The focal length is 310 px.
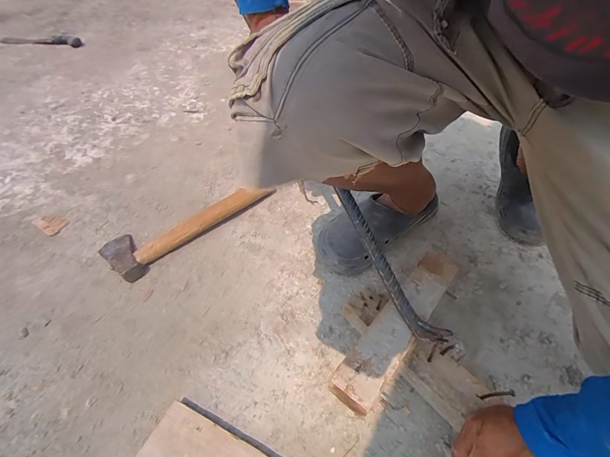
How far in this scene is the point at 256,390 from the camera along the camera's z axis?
16.98 inches

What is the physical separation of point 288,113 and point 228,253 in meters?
0.42

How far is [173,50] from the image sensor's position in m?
1.18

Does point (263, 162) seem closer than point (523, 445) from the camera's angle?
Yes

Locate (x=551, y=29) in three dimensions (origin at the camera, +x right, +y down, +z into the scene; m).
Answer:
(0.150, -0.121, 0.189)

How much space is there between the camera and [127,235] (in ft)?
1.97

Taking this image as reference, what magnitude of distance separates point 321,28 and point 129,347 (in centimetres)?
48.8

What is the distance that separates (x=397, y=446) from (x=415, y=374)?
0.09 m

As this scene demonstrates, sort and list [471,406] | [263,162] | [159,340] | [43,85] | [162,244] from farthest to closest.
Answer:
[43,85]
[162,244]
[159,340]
[471,406]
[263,162]

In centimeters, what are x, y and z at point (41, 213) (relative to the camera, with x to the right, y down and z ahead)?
(-55.1, -3.1, 65.0)

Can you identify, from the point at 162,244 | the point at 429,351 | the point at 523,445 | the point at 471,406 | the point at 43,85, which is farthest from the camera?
the point at 43,85

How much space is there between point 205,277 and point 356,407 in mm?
323

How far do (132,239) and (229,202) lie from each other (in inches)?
7.65

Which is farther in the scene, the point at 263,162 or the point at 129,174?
the point at 129,174

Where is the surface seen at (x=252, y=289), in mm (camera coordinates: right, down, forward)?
(-88, 103, 529)

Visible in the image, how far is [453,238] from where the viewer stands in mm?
608

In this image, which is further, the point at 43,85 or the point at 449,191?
the point at 43,85

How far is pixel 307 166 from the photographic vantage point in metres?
0.24

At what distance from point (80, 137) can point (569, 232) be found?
3.386ft

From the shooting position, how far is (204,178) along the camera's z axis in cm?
71.4

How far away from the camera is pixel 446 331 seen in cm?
38.0

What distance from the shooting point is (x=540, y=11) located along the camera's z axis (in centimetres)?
18.0

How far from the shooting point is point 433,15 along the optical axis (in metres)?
0.28
